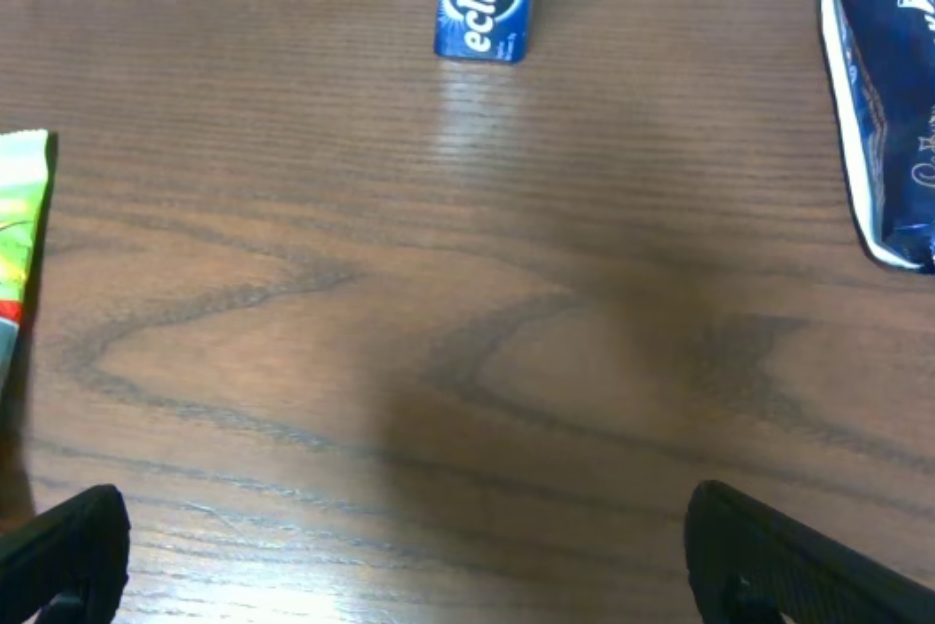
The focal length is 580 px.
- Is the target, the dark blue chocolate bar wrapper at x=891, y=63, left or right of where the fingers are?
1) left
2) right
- 2
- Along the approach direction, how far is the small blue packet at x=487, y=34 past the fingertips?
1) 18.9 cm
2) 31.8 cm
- 1
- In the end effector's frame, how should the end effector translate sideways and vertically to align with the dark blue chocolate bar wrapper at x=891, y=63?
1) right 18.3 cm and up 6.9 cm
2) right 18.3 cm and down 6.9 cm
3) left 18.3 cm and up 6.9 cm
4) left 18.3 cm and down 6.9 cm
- 1
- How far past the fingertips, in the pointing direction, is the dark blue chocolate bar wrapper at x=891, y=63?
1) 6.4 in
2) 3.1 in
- 1
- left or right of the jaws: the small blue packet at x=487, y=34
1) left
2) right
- 2
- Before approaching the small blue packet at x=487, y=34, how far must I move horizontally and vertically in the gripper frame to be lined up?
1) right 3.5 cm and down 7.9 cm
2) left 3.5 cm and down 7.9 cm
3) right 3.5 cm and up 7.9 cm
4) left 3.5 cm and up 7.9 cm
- 3
